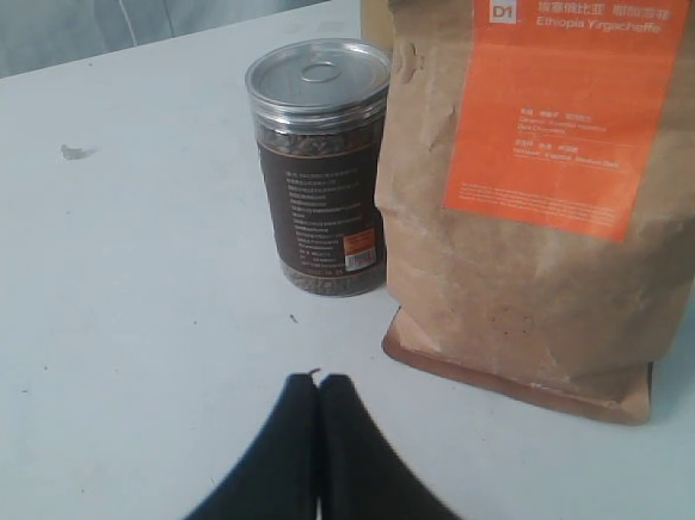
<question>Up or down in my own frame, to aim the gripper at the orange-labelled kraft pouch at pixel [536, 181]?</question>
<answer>up</answer>
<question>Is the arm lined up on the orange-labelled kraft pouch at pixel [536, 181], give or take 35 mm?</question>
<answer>no</answer>
